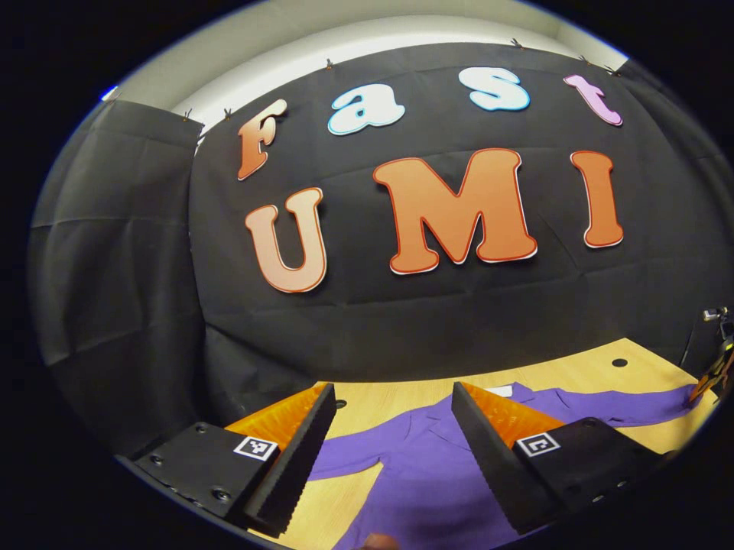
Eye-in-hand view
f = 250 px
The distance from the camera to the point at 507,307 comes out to 23 inches.
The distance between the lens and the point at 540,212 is 19 inches.
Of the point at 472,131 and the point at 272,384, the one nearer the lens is the point at 472,131.
